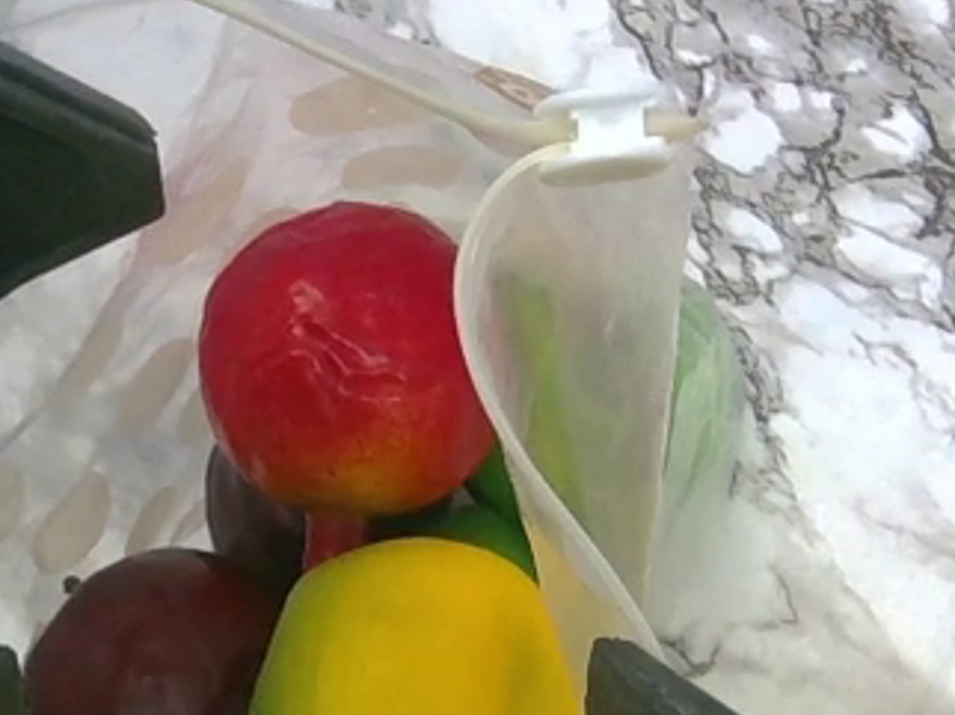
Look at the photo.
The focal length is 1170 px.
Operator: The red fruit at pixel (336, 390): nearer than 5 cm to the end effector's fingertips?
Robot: No.
